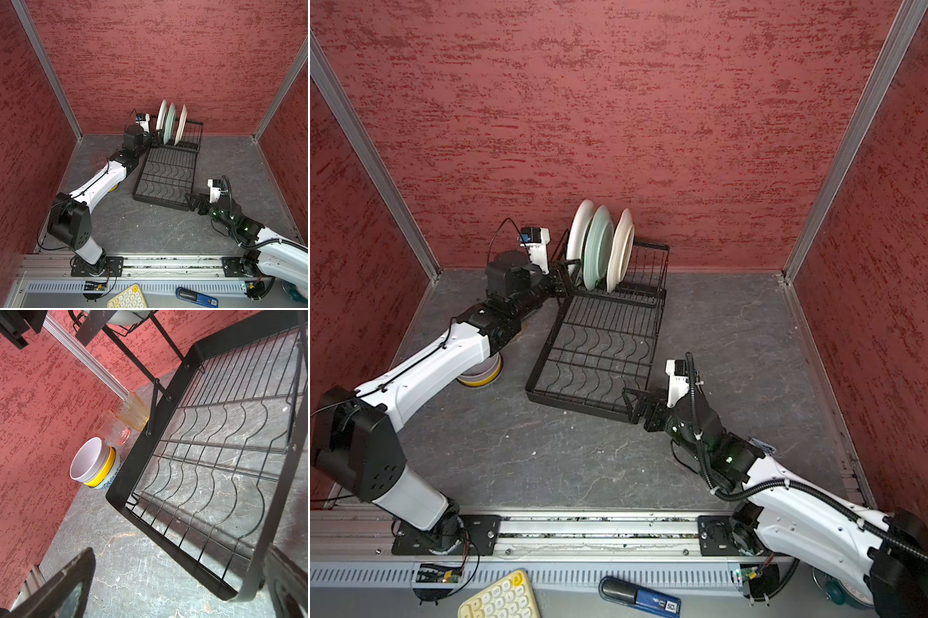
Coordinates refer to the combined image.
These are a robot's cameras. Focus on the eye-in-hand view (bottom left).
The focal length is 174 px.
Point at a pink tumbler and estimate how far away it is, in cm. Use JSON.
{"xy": [113, 427], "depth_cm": 54.0}
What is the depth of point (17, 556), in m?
0.558
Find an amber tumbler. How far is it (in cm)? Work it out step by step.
Position in the image: (133, 412)
Edge pixels: (126, 425), (142, 401)
Apparent size = √((142 − 126)² + (425 − 401)²) = 29 px
Physical size ≈ 7.5 cm
Distance = focal length × physical size ÷ apparent size = 174 × 7.5 ÷ 29 = 45.0 cm
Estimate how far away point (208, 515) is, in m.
0.264
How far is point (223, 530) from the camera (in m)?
0.239
